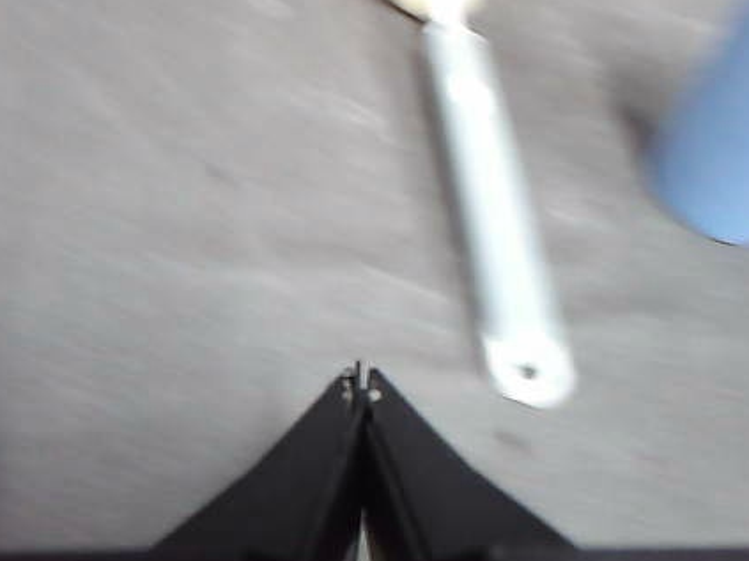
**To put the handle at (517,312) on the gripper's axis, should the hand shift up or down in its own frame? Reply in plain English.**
In gripper coordinates, pointing straight at the handle at (517,312) requires the gripper to move down.

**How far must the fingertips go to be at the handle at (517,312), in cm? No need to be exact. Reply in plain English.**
From the fingertips, the distance to the handle at (517,312) comes to 12 centimeters.

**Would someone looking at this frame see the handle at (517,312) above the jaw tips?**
Yes.

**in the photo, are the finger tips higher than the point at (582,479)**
Yes.

